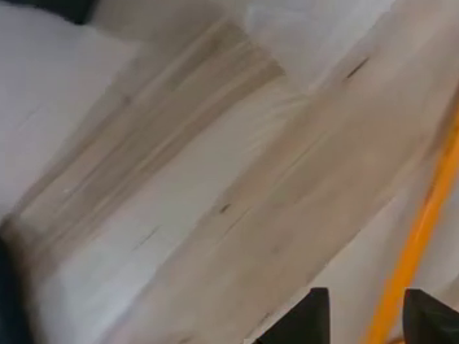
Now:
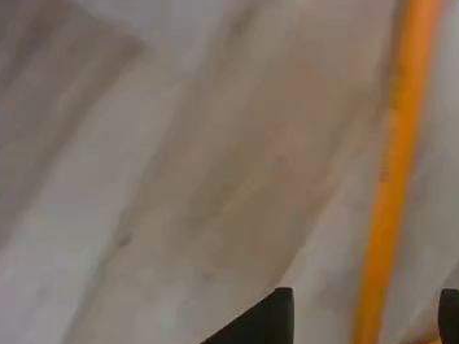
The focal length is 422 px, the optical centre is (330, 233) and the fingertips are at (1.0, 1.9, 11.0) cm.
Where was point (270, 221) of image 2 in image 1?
[332, 216]
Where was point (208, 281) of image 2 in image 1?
[274, 253]
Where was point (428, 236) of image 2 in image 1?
[443, 253]
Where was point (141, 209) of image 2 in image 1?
[241, 189]
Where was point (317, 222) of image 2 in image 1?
[366, 224]
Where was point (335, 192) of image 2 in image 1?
[386, 204]
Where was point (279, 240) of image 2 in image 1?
[335, 233]
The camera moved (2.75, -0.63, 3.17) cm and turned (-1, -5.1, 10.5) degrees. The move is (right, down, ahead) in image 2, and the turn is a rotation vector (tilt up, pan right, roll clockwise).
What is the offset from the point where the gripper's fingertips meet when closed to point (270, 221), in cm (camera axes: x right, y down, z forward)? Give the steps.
Same point in image 1: (332, 216)
Lens distortion: small
With the camera's turn undone = (332, 216) rotated by (1, 5.1, -10.5) degrees = (366, 205)
Shift in x = 366 − 270 = 96 px
Pixels from centre = 366 − 330 = 36 px
Depth = (focal length × move right − pixels from centre × move ahead) / shift = (422 × 2.75 − 36 × 3.17) / 96 = (1160.5 − 114.12) / 96 = 1046.38 / 96 = 10.9 cm
Right of the camera = (x − centre x) × depth / focal length = (270 − 330) × 10.9 / 422 = -1.5 cm
Down from the camera = (y − centre y) × depth / focal length = (221 − 233) × 10.9 / 422 = -0.3 cm
From the fingertips = (right, down, depth) − fingertips = (-1.5, -0.3, 10.9) − (1.0, 1.9, 11.0) = (-2.5, -2.2, -0.1) cm
If I closed now, would that point be between the fingertips? no
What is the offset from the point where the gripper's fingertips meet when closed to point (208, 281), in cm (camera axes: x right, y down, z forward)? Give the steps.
Same point in image 1: (274, 253)
Lens distortion: small
With the camera's turn undone = (274, 253) rotated by (1, 5.1, -10.5) degrees = (316, 252)
Shift in x = 316 − 208 = 108 px
Pixels from centre = 316 − 330 = -14 px
Depth = (focal length × move right − pixels from centre × move ahead) / shift = (422 × 2.75 − (-14) × 3.17) / 108 = (1160.5 − (-44.38)) / 108 = 1204.88 / 108 = 11.2 cm
Right of the camera = (x − centre x) × depth / focal length = (208 − 330) × 11.2 / 422 = -3.2 cm
Down from the camera = (y − centre y) × depth / focal length = (281 − 233) × 11.2 / 422 = 1.3 cm
From the fingertips = (right, down, depth) − fingertips = (-3.2, 1.3, 11.2) − (1.0, 1.9, 11.0) = (-4.2, -0.6, 0.2) cm
If I closed now, would that point be between the fingertips? maybe
